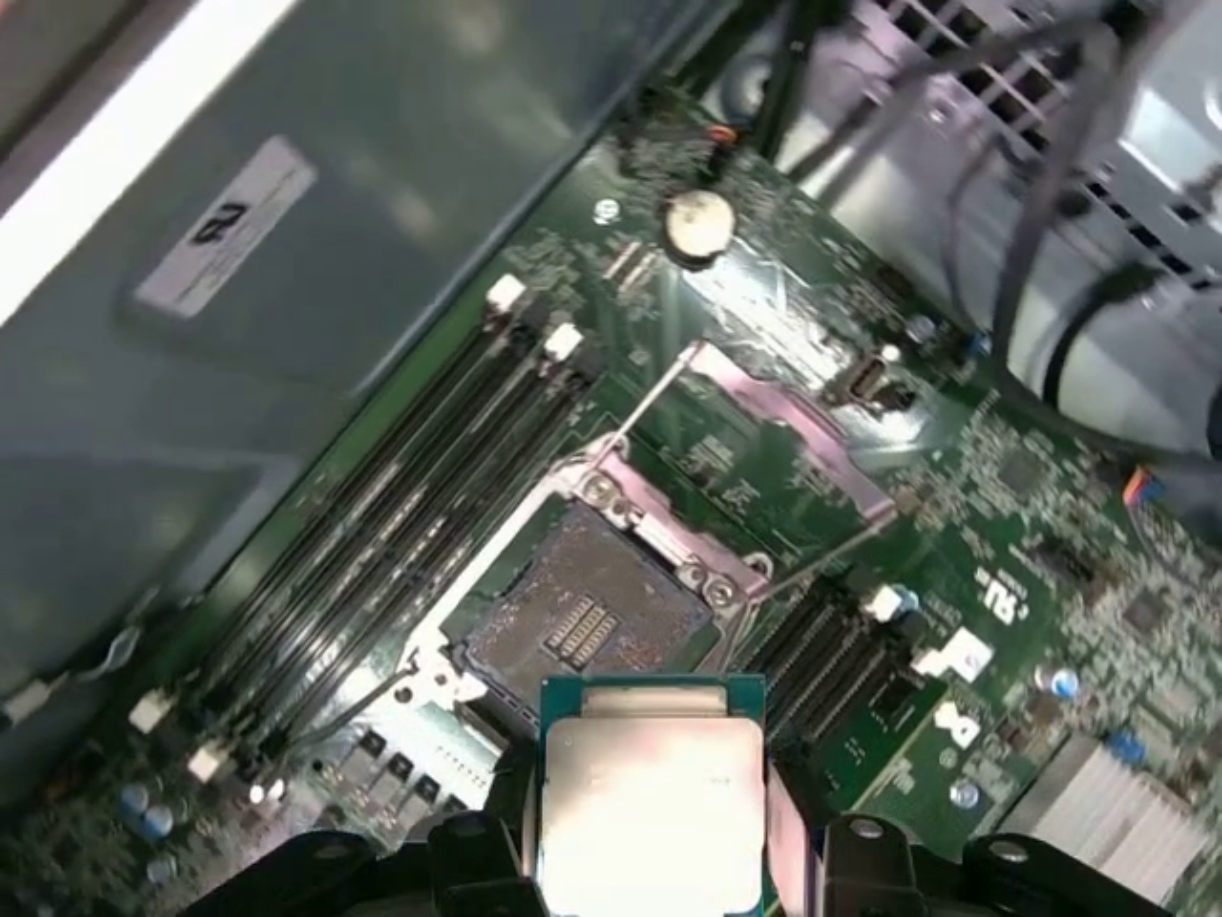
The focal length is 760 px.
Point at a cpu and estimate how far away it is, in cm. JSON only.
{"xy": [650, 793], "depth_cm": 14.6}
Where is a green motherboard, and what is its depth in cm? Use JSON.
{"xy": [993, 516], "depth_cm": 23.0}
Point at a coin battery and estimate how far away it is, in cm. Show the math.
Pixel: (695, 224)
Opposite edges: (699, 190), (699, 262)
Size in the image = 262 - 190 = 72 px
Actual size ≈ 2.1 cm
Depth = focal length × actual size / size in the image = 760 × 2.1 / 72 = 22.2 cm
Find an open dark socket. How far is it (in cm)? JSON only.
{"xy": [571, 614], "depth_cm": 22.1}
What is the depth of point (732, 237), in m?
0.224
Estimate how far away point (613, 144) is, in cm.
22.5
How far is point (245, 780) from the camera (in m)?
0.200
